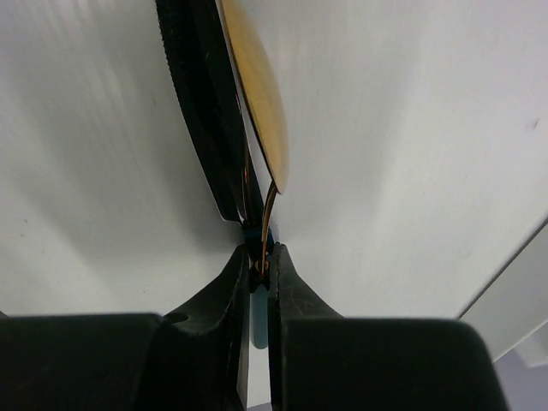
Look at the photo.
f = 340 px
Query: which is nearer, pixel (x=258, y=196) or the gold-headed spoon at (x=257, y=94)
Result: the gold-headed spoon at (x=257, y=94)
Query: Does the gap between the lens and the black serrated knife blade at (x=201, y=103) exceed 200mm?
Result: no
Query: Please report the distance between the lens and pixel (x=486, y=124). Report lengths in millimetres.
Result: approximately 126mm
